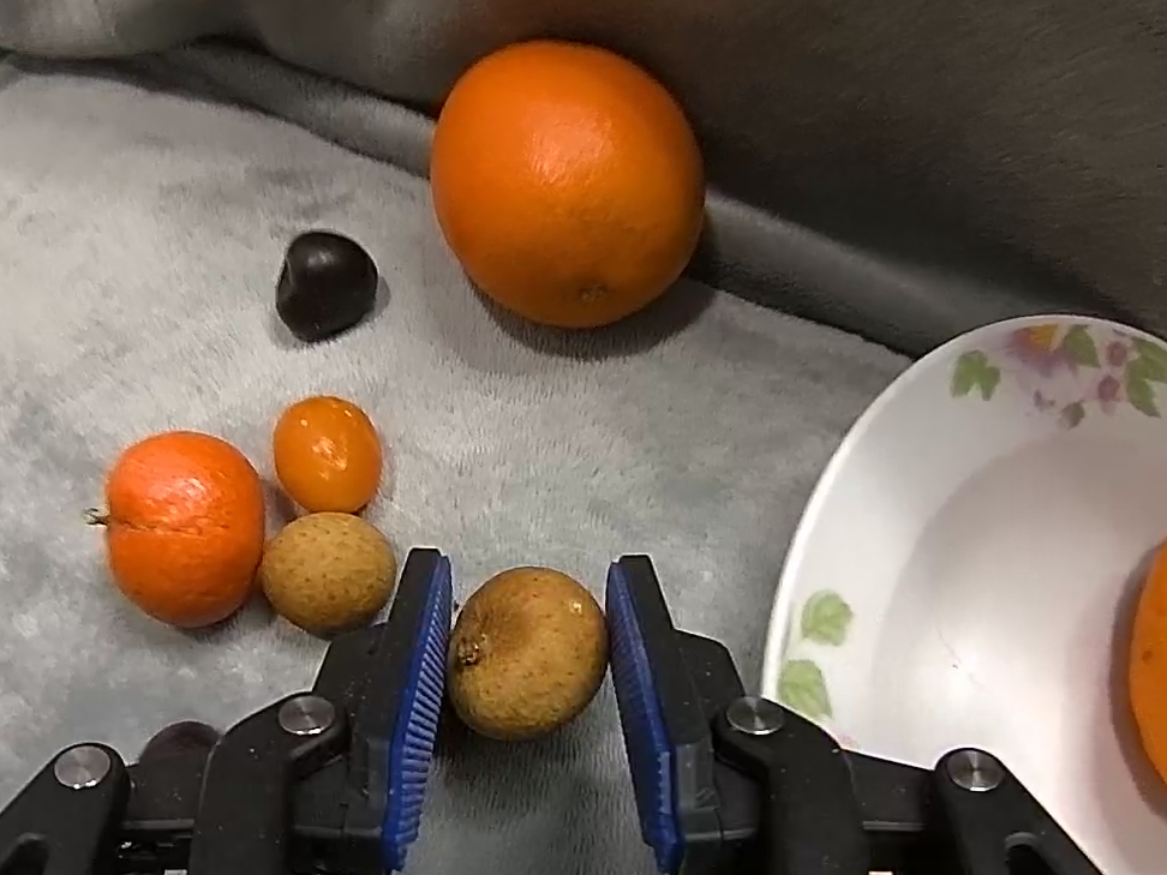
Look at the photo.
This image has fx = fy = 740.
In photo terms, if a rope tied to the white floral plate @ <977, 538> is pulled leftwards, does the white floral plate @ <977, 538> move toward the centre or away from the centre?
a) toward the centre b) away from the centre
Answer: a
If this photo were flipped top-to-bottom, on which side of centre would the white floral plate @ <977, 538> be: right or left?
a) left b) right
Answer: b
